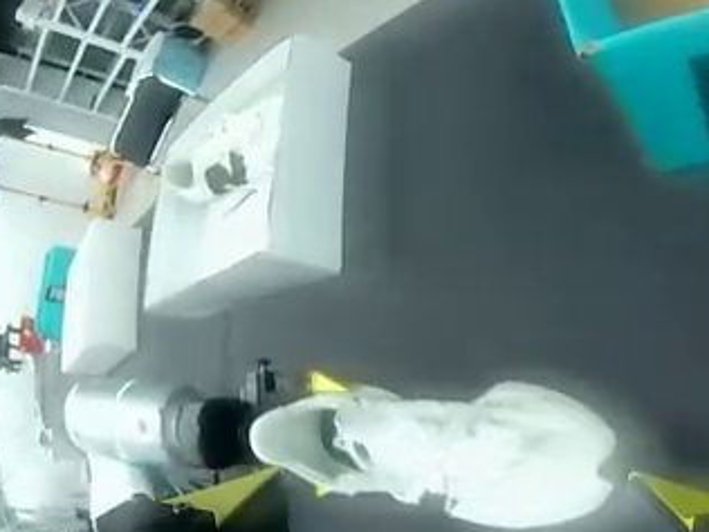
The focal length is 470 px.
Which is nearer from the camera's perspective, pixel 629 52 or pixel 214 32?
pixel 629 52

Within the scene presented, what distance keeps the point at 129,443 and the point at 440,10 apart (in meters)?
0.601

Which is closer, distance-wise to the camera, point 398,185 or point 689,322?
point 689,322

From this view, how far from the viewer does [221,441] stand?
415 millimetres

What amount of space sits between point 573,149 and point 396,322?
22.5cm

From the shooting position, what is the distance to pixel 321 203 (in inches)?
20.56

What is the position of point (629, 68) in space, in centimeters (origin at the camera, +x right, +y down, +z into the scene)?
(12.8, -10.2, 19.1)

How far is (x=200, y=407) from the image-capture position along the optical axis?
403 millimetres

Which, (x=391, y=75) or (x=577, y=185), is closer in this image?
(x=577, y=185)

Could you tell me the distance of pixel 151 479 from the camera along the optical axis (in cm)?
48.6

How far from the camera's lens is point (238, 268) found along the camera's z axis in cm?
50.7

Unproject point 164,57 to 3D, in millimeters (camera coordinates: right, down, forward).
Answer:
(-1530, -1595, 3215)

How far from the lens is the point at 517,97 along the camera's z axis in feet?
1.291

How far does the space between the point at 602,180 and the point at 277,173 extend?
31.5 centimetres

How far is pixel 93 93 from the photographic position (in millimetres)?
4282

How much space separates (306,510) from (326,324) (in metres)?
0.221

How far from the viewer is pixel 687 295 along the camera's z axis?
0.849 ft

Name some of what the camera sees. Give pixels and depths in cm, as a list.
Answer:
- sneaker [456, 450]: 27.0 cm
